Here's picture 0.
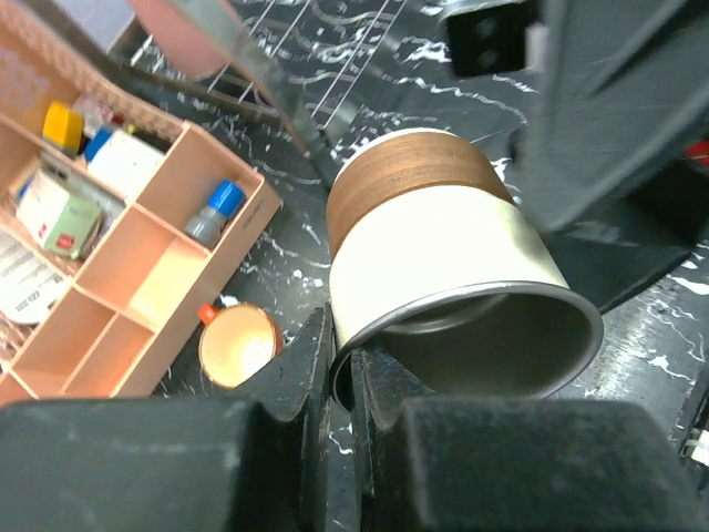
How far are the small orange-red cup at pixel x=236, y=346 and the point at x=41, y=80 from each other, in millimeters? Approx. 404 mm
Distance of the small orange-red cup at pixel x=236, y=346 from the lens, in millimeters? Approx. 336 mm
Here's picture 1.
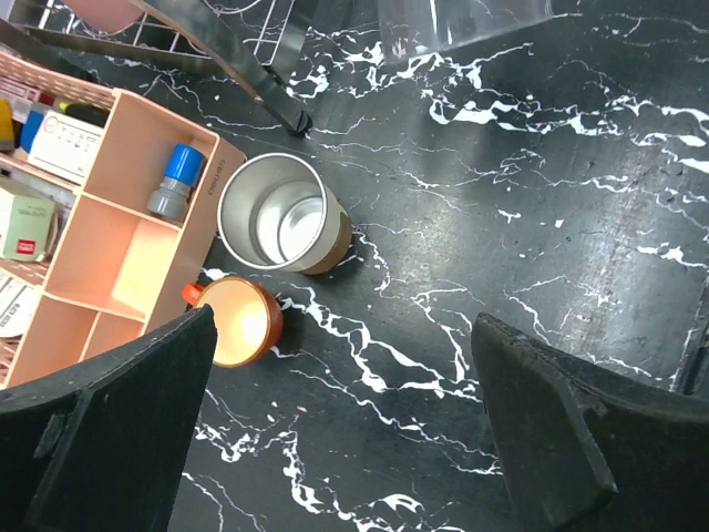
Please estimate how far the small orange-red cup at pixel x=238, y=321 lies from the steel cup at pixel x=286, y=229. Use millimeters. Approx. 92 mm
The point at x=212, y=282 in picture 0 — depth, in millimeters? Approx. 393 mm
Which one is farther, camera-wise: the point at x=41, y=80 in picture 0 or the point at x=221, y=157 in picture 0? The point at x=41, y=80 in picture 0
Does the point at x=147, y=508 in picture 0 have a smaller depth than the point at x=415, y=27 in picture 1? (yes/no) Yes
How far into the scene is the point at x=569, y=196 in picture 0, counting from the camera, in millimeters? Approx. 96 mm
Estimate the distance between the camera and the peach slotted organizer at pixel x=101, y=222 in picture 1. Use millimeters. Approx. 345 mm
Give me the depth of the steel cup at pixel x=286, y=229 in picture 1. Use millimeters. Approx. 367 mm
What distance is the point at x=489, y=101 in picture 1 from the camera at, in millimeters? Approx. 332 mm
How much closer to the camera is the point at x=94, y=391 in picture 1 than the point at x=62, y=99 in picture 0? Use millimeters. 425 mm
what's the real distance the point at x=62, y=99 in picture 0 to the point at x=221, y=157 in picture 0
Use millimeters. Approx. 265 mm
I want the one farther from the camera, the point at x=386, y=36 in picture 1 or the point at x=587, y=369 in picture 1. The point at x=386, y=36 in picture 1
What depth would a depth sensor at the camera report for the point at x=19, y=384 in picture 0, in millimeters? Approx. 344 mm
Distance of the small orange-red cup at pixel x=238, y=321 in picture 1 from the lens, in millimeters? Approx. 316 mm
